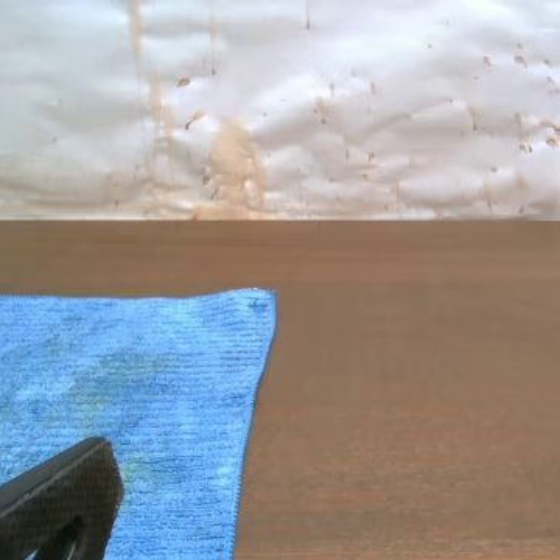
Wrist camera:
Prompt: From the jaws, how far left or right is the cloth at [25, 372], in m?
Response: left 0.251

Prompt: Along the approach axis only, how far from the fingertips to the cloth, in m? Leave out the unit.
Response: 0.212

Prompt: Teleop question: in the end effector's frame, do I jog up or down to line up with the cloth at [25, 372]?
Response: down

